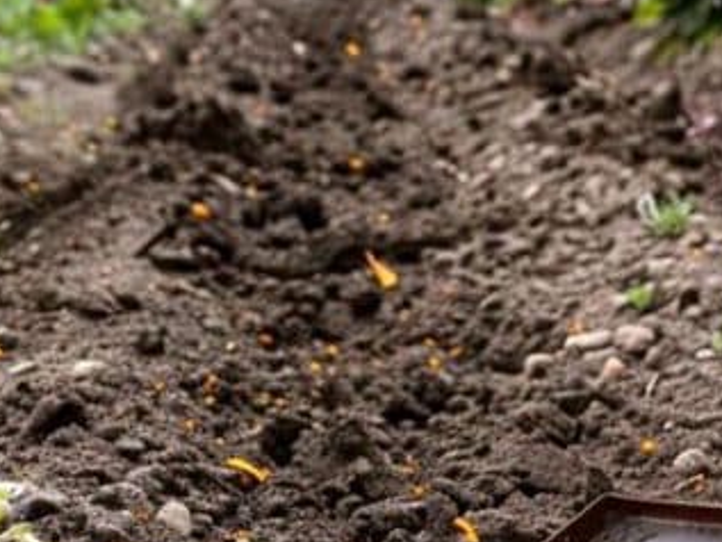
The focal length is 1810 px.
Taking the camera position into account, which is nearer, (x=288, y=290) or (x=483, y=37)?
(x=288, y=290)

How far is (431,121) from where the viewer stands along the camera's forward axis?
5380 millimetres

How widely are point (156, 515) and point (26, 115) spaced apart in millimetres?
3205

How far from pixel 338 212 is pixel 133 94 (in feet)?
5.97

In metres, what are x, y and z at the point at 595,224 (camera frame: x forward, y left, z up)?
(3.85, -0.50, 0.10)

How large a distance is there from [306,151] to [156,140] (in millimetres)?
419

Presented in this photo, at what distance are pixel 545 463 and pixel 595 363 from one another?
0.49 metres

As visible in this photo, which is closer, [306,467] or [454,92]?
[306,467]

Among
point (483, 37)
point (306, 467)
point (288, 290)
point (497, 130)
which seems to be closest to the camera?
point (306, 467)

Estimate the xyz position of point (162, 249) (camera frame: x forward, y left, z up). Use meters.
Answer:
(3.40, 0.37, 0.04)

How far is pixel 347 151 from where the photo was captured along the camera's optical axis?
187 inches

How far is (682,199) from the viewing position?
3.83 meters

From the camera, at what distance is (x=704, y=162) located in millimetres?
4297

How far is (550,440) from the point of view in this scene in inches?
107

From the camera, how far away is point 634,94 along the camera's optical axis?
574 cm

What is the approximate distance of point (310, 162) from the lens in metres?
4.54

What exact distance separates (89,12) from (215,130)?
2.31 metres

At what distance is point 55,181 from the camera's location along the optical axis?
4.34 m

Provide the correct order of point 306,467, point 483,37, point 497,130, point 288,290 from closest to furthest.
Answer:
1. point 306,467
2. point 288,290
3. point 497,130
4. point 483,37

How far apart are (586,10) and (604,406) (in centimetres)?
488

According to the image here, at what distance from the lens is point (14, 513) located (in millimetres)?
2126

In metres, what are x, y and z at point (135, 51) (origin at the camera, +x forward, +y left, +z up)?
(6.86, 0.86, 0.83)

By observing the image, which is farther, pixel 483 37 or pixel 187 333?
pixel 483 37
